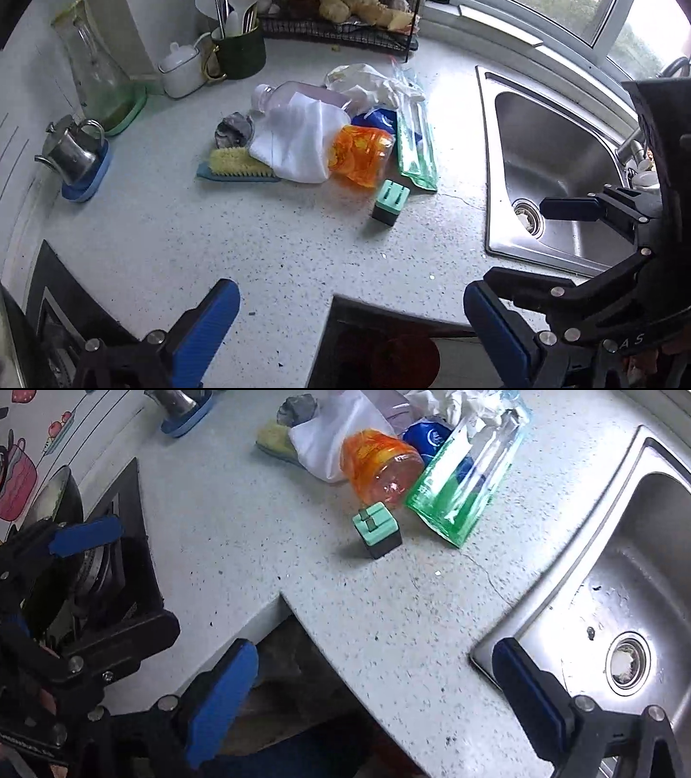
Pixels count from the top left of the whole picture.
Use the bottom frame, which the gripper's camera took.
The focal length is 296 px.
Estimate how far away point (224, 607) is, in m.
0.261
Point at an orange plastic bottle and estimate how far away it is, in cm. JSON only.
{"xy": [381, 465], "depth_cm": 21.9}
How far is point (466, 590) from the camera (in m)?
0.224
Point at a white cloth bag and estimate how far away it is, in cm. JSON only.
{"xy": [325, 441], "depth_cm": 26.5}
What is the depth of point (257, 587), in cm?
26.2
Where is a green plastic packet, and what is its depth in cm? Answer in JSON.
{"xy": [463, 477], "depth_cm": 23.9}
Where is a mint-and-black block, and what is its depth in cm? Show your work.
Location: (378, 530)
Endpoints: (361, 538), (396, 521)
Size in pixels = sqrt((396 - 361)**2 + (538 - 521)**2) = 39 px
Physical size ~ 2.9 cm
Depth = focal length * physical size / size in pixels = 296 * 2.9 / 39 = 22.0 cm
